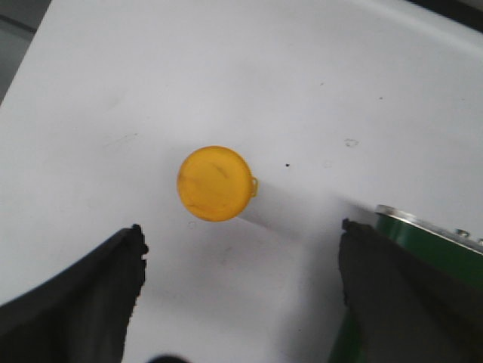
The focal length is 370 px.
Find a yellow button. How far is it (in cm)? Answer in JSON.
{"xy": [216, 184], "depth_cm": 18.4}
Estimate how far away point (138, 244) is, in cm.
11.4
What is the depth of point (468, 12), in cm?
27.7
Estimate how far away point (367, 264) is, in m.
0.101
